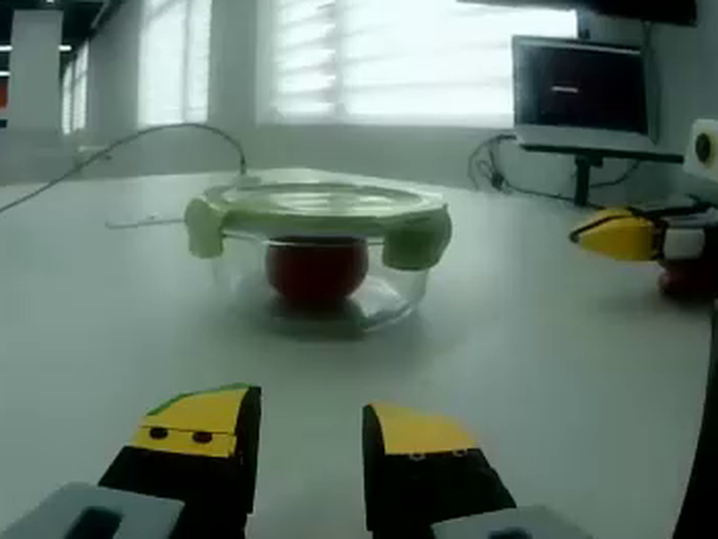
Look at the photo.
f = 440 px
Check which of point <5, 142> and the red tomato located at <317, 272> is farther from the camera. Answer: Point <5, 142>, by depth.
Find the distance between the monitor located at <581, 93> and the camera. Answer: Its depth is about 35 inches.
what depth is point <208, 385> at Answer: 8 inches.
